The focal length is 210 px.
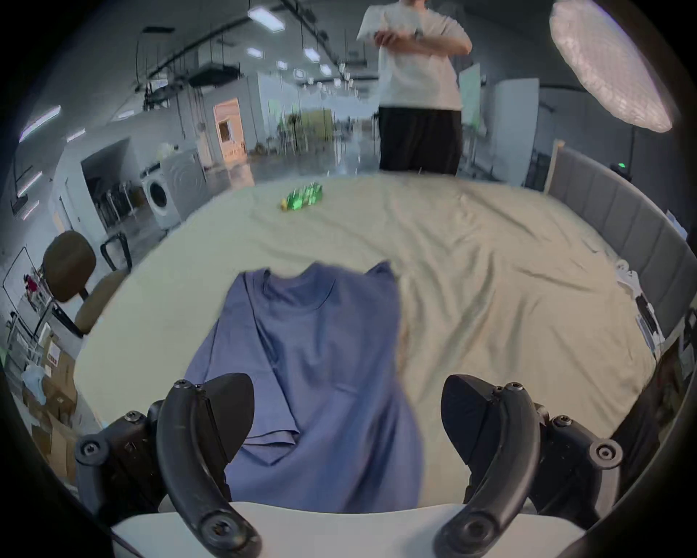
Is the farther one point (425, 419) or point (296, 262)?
point (296, 262)

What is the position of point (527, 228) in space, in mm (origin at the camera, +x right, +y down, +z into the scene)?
(561, -161, 479)

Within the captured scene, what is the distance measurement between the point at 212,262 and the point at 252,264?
13.4 centimetres

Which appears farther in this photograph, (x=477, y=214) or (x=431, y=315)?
(x=477, y=214)

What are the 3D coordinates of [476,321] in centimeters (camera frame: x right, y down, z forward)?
(19.6, 6.4, 27.6)

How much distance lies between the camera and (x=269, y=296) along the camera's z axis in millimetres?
331

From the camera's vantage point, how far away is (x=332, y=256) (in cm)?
41.5

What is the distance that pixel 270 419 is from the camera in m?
0.192

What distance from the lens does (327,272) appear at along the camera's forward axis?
0.328m

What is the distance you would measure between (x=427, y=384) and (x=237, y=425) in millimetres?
220

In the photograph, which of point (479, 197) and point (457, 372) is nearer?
point (457, 372)

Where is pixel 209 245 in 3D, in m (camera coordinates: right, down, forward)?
(-0.407, -0.101, 0.512)

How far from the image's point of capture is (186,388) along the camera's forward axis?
5.6cm

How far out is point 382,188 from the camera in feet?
2.313

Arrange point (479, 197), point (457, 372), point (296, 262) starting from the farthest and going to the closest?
point (479, 197)
point (296, 262)
point (457, 372)

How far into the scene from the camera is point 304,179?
0.882 meters

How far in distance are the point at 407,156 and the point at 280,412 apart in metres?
1.024

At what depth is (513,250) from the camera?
401 mm

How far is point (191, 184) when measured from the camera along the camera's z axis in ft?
5.819

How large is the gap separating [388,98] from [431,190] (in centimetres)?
42.9

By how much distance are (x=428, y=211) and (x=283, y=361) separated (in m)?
0.533

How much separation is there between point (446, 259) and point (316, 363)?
0.315 m

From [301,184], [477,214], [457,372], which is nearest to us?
[457,372]
